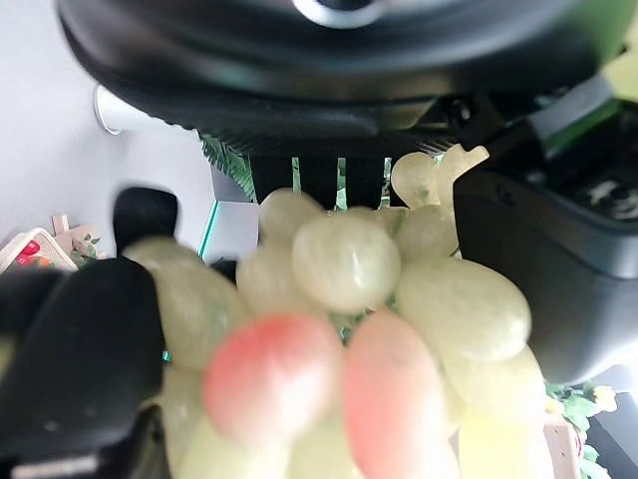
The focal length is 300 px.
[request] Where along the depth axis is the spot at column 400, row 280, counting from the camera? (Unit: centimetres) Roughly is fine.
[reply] 7
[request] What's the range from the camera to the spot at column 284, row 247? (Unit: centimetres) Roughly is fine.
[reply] 7
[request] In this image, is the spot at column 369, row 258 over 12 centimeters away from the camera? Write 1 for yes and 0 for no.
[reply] 0
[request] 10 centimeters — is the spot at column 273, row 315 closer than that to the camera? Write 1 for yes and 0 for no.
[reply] 1
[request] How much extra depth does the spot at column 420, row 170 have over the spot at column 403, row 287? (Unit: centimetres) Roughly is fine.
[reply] 3
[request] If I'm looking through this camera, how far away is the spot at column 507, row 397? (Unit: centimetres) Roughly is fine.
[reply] 6
